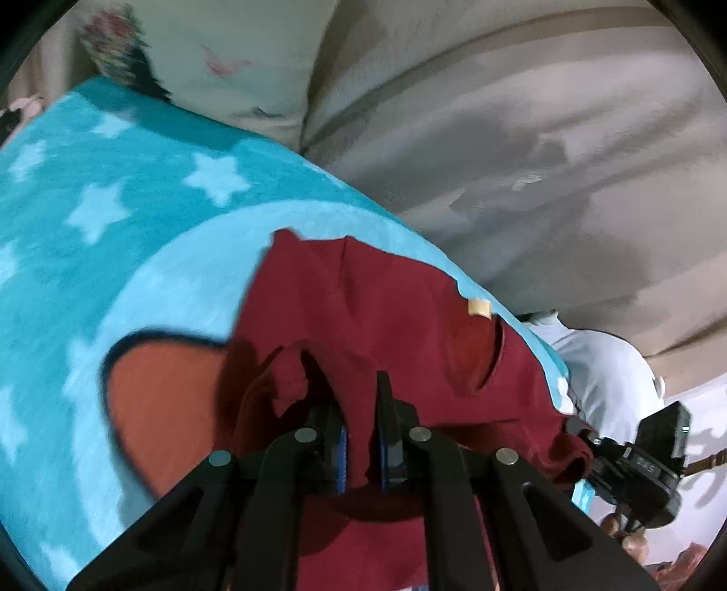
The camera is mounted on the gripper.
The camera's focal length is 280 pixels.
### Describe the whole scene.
A dark red garment is spread on a turquoise blanket printed with pale stars, and a black gripper reaches over it from the bottom of the view. Pale, wrinkled fabric and a light cushion-like item with a printed design lie along the top. At the right, another black device is next to the garment's edge, with part of a hand below it.

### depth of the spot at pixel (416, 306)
8.0 in.

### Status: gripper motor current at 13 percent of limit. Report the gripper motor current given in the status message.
The gripper motor current is at 13 percent of its limit.

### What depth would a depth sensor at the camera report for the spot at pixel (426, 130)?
9.4 in.

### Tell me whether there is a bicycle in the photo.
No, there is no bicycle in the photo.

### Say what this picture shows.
A black gripper is over a dark red garment lying on a turquoise blanket with a star pattern.

